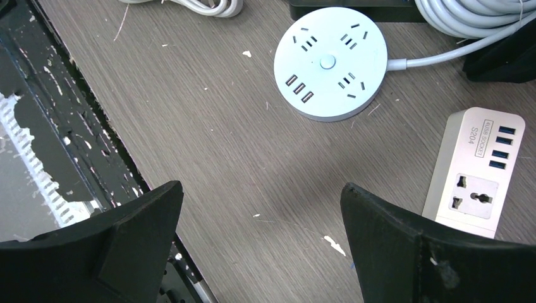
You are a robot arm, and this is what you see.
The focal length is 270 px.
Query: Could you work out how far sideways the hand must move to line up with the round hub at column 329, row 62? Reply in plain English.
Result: Should be 0.066 metres to the right.
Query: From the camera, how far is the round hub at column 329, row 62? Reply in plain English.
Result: Maybe 0.261 metres.
